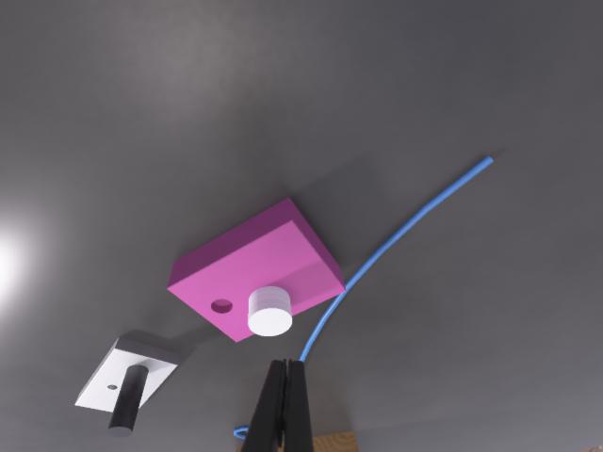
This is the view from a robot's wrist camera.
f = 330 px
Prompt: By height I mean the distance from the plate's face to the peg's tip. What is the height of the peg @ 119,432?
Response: About 4.3 cm

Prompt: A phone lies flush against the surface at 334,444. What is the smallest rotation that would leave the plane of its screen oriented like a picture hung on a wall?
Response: About 0 degrees

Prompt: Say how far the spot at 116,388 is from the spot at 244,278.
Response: About 16.9 cm

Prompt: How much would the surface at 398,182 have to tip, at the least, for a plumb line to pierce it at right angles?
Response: About 0 degrees

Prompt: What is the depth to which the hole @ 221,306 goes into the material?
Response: About 0.6 cm

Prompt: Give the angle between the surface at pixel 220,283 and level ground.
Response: About 0 degrees

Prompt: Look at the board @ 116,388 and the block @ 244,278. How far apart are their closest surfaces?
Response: About 6.4 cm

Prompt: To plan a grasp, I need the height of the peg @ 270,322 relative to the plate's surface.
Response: About 1.7 cm

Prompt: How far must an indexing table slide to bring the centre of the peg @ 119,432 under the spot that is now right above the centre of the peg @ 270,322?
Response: About 13.2 cm

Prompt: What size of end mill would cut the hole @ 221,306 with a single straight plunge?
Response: About 1.3 cm

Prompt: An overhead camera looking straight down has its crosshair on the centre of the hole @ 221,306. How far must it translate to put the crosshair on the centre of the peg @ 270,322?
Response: About 2.9 cm

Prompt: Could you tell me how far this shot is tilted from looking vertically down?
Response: About 37 degrees

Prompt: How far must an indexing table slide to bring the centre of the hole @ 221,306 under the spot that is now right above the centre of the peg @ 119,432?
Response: About 10.9 cm

